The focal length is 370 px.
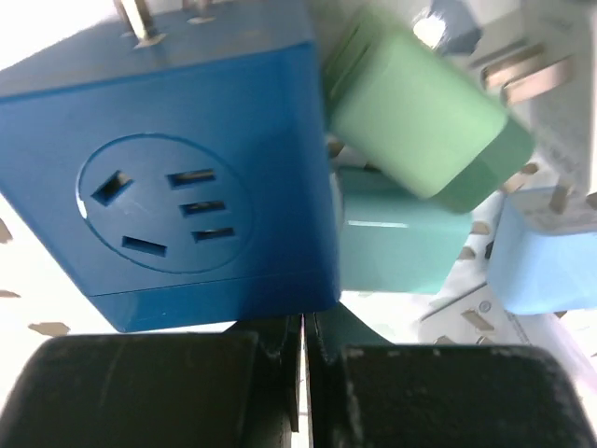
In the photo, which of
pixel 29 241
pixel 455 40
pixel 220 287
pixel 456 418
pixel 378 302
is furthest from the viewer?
pixel 378 302

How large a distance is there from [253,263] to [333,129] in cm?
3.4

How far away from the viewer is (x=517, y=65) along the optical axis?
3.97 inches

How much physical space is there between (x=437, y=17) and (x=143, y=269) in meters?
0.100

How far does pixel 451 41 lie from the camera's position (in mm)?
105

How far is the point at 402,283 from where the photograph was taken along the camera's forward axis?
0.426 ft

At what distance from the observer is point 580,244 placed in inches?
4.83

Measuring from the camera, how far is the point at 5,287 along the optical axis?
0.536 feet

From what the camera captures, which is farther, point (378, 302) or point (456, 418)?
point (378, 302)

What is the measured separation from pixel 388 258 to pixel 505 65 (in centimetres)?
6.5

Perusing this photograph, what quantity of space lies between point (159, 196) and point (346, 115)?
41 mm

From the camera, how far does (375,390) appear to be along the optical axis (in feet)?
0.094

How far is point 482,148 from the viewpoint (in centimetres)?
8.0

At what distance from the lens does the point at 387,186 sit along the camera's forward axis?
4.74 inches

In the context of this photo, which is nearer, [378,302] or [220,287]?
[220,287]

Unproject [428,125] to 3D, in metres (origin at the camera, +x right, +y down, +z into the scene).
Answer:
(0.026, -0.022, 0.076)

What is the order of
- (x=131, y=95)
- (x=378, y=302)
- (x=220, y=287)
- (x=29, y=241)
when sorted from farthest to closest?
(x=378, y=302) → (x=29, y=241) → (x=220, y=287) → (x=131, y=95)

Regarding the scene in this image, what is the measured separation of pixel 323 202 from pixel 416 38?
3.7 centimetres

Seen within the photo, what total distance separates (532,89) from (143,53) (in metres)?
0.091

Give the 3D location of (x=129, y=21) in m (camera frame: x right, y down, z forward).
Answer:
(-0.045, -0.053, 0.093)

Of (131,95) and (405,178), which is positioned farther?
(405,178)

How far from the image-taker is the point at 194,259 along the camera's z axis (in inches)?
2.78

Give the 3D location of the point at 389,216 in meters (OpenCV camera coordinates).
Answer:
(0.026, -0.004, 0.113)
